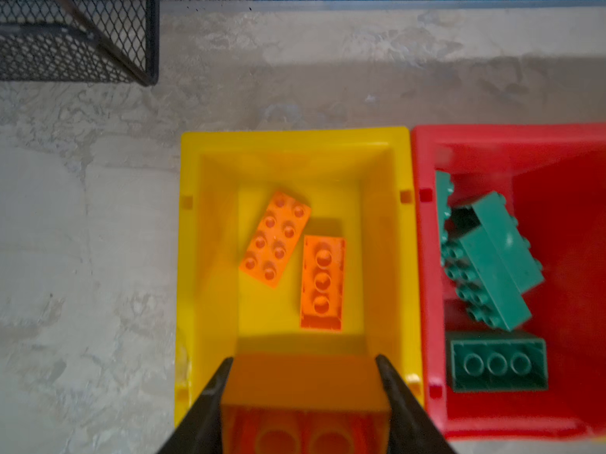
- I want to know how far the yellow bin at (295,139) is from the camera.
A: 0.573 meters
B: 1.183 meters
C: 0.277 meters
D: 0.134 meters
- D
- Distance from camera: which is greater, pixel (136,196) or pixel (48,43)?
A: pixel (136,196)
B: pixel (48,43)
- A
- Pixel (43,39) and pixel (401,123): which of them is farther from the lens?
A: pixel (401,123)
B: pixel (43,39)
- A
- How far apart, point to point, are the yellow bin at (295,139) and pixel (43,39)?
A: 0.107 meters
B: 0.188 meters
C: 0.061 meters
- A
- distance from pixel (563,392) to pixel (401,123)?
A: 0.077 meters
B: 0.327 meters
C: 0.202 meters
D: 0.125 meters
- C
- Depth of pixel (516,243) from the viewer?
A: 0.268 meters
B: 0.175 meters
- B
